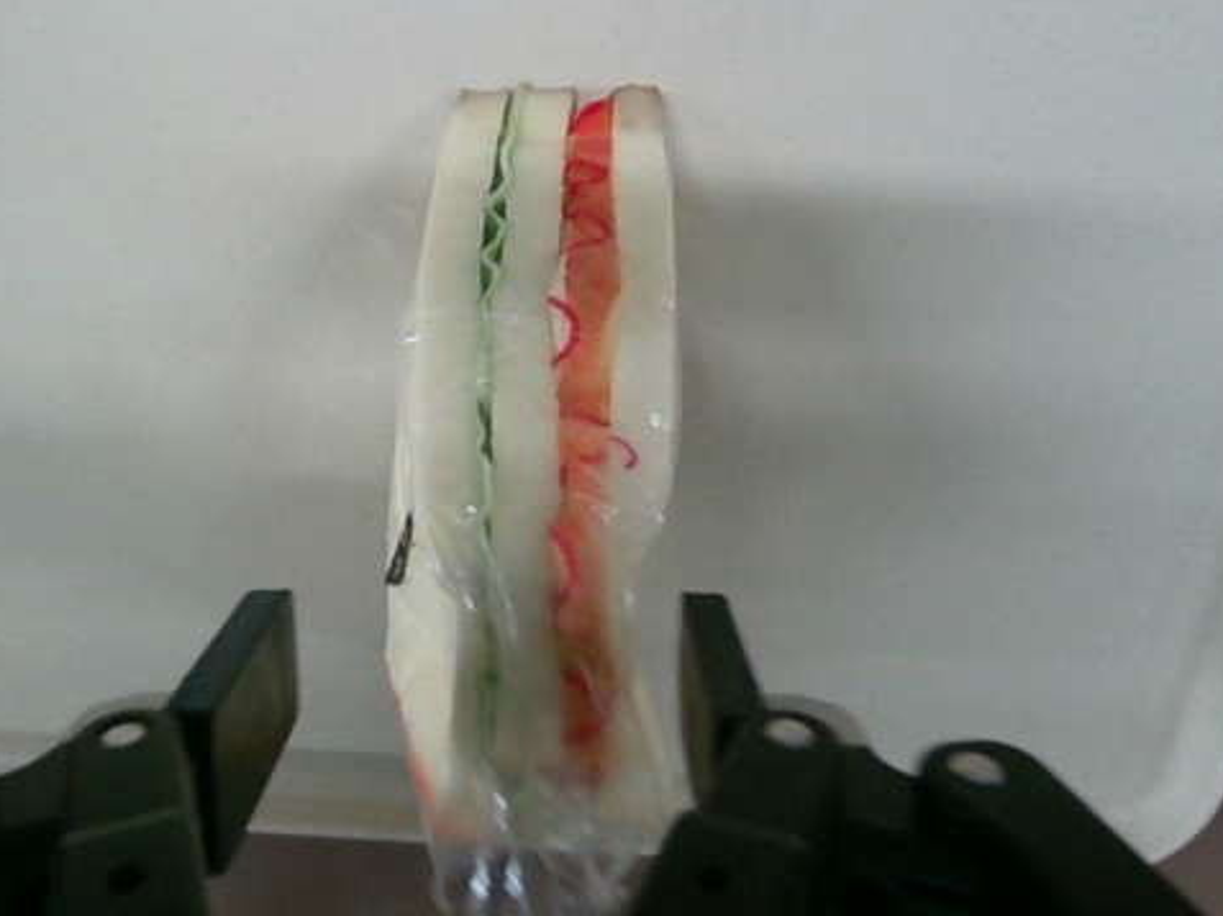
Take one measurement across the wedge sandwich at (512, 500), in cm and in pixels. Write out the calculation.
Actual size: about 4.7 cm
Opposite edges: (390, 503), (667, 498)
Size in pixels = sqrt((667 - 390)^2 + (503 - 498)^2) = 277 px
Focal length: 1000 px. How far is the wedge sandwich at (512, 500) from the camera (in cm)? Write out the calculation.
Distance from the camera = focal length * actual size / size in pixels = 1000 * 4.7 / 277 = 17.0 cm
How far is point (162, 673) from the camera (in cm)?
26.6
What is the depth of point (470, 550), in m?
0.161
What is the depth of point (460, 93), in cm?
22.4
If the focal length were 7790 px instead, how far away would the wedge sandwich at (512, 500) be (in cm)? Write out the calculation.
Distance from the camera = focal length * actual size / size in pixels = 7790 * 4.7 / 277 = 132.2 cm
